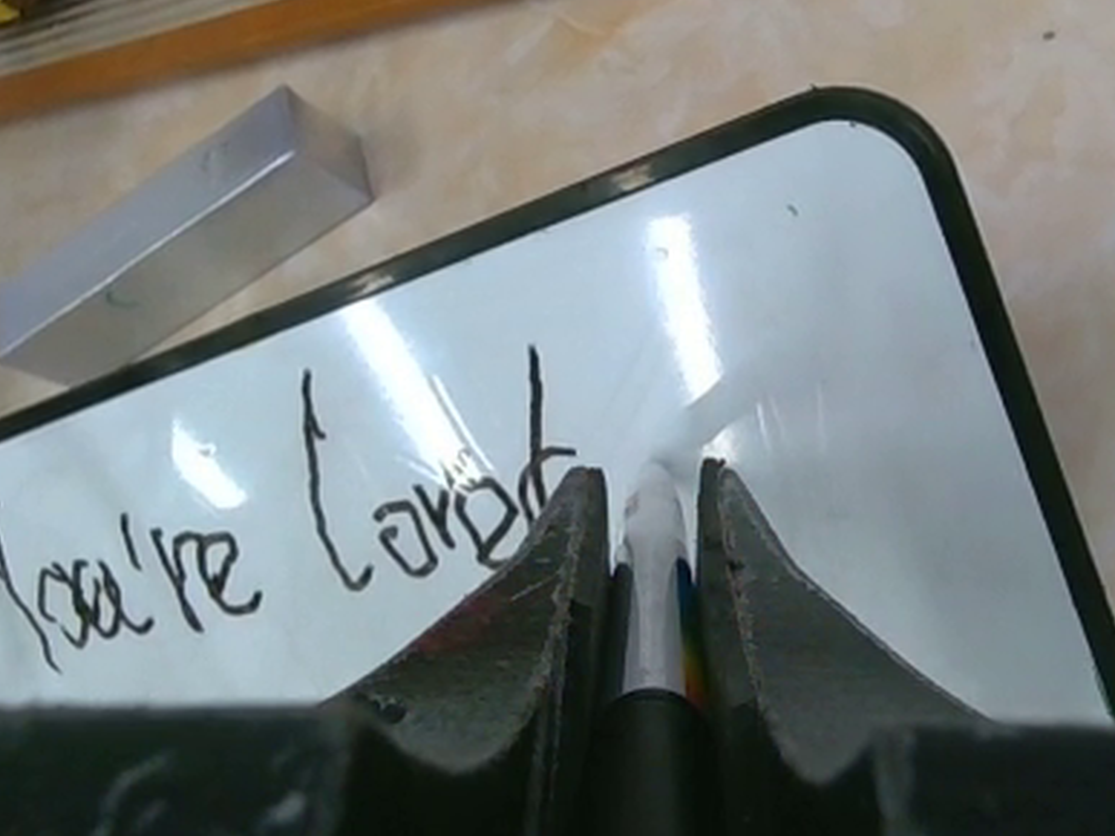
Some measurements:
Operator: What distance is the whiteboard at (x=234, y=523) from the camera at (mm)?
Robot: 253 millimetres
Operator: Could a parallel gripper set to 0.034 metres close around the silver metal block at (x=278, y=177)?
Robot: no
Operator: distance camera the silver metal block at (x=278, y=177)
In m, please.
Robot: 0.427 metres
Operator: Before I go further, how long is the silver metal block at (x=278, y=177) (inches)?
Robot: 6.7 inches
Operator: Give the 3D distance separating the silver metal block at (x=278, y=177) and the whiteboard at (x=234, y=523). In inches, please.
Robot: 8.2 inches
